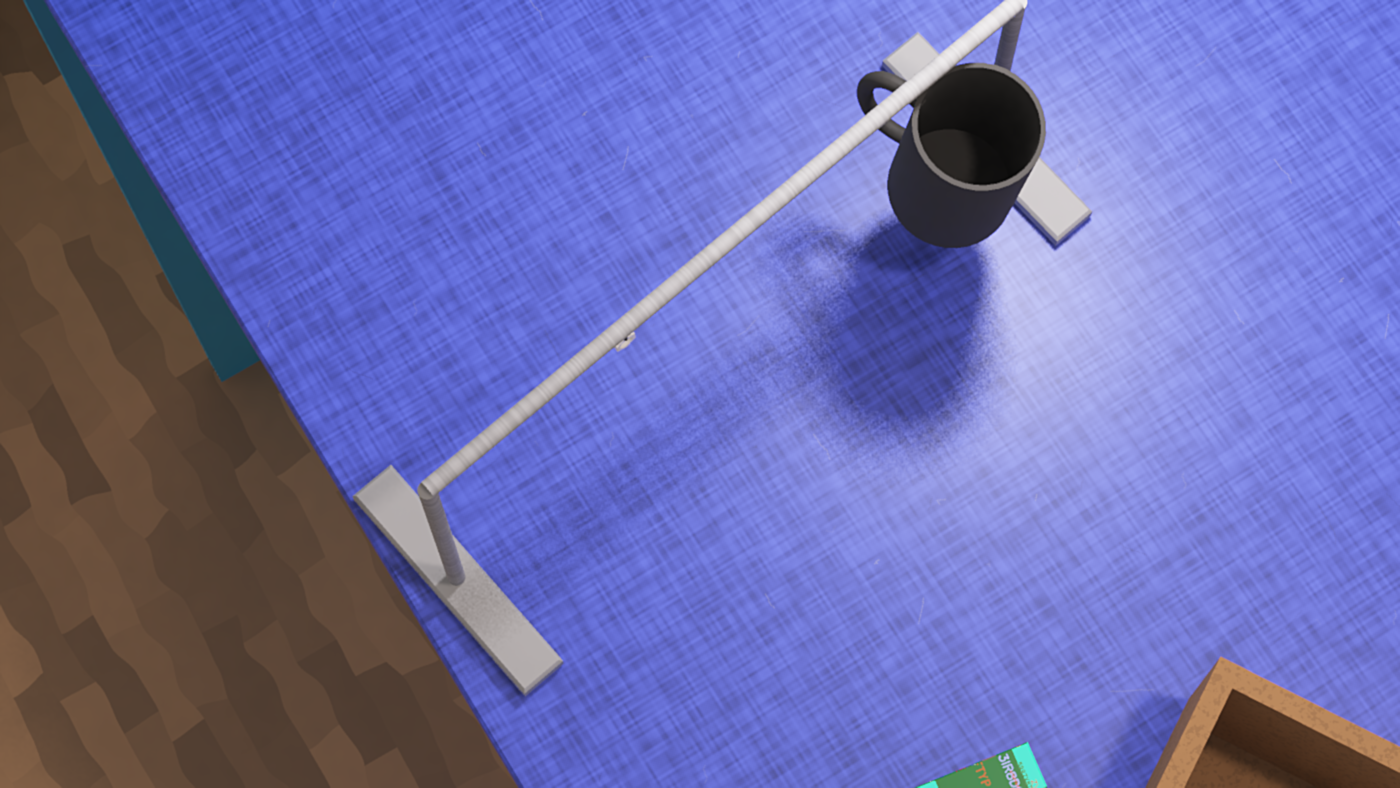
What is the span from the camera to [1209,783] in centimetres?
179.7

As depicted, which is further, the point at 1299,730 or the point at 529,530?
the point at 529,530

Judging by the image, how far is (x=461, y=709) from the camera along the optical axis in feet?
8.85

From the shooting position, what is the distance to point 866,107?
178.3 cm

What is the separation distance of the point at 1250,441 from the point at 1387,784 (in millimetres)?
244

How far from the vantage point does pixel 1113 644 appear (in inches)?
71.84

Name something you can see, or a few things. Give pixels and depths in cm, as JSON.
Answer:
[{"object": "mug", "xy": [964, 142], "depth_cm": 182.4}]

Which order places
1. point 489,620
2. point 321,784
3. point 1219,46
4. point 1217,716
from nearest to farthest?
1. point 1217,716
2. point 489,620
3. point 1219,46
4. point 321,784

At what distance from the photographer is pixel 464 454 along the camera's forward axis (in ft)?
5.37

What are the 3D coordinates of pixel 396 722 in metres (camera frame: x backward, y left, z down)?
(-2.693, 0.266, 0.288)

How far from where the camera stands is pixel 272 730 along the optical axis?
2691mm

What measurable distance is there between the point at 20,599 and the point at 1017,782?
1289mm

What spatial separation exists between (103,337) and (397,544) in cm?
104.1

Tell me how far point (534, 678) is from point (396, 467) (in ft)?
0.52

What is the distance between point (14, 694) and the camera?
270.1 cm

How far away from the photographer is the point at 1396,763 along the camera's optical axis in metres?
1.68

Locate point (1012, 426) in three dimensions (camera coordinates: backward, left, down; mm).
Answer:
(-1864, -190, 20)

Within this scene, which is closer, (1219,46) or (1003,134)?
(1003,134)
